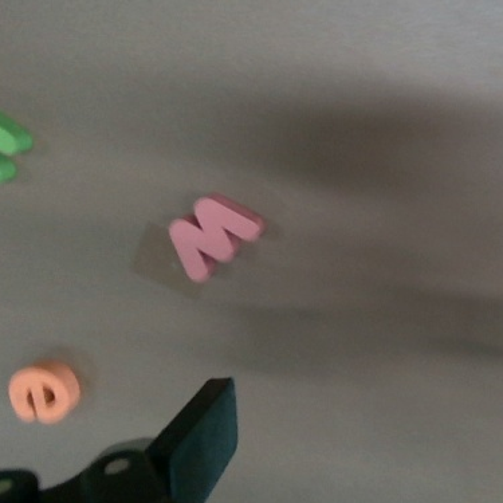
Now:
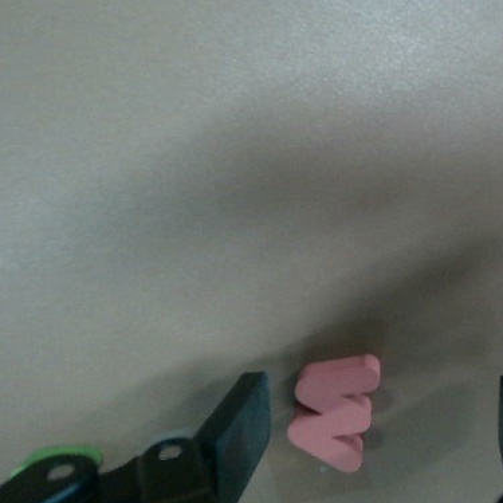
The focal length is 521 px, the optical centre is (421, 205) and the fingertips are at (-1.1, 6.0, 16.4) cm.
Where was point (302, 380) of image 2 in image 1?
[202, 200]
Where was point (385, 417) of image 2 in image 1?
[240, 263]
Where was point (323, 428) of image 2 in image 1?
[196, 239]
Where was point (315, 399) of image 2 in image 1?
[204, 218]
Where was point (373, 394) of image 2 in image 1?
[244, 242]
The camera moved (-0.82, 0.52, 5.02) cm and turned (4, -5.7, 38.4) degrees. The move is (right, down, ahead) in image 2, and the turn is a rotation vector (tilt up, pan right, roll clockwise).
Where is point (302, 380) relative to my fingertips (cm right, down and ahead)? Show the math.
In image 1: (202, 200)
Lens distortion: small
Corrected for the turn = (202, 200) rotated by (-4, 5.7, -38.4) degrees = (309, 351)
Parallax in y = 351 - 380 = -29 px
Pixels from centre = 351 - 205 = 146 px
Depth = (focal length * move down - pixels from centre * move ahead) / parallax = (521 * 0.52 - 146 * 5.02) / (-29) = (270.92 - 732.92) / (-29) = -462 / (-29) = 15.9 cm
Right of the camera = (x - centre x) * depth / focal length = (302 - 421) * 15.9 / 521 = -3.6 cm
Down from the camera = (y - centre y) * depth / focal length = (380 - 205) * 15.9 / 521 = 5.3 cm
From the fingertips = (right, down, depth) - fingertips = (-3.6, 5.3, 15.9) - (-1.1, 6.0, 16.4) = (-2.5, -0.7, -0.5) cm
Between the fingers? maybe
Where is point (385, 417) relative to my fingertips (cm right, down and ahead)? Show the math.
In image 1: (240, 263)
Lens distortion: small
Corrected for the turn = (240, 263) rotated by (-4, 5.7, -38.4) degrees = (376, 379)
Parallax in y = 379 - 417 = -38 px
Pixels from centre = 379 - 205 = 174 px
Depth = (focal length * move down - pixels from centre * move ahead) / parallax = (521 * 0.52 - 174 * 5.02) / (-38) = (270.92 - 873.48) / (-38) = -602.56 / (-38) = 15.9 cm
Right of the camera = (x - centre x) * depth / focal length = (385 - 421) * 15.9 / 521 = -1.1 cm
Down from the camera = (y - centre y) * depth / focal length = (417 - 205) * 15.9 / 521 = 6.5 cm
From the fingertips = (right, down, depth) - fingertips = (-1.1, 6.5, 15.9) - (-1.1, 6.0, 16.4) = (0.0, 0.5, -0.5) cm
Between the fingers? yes
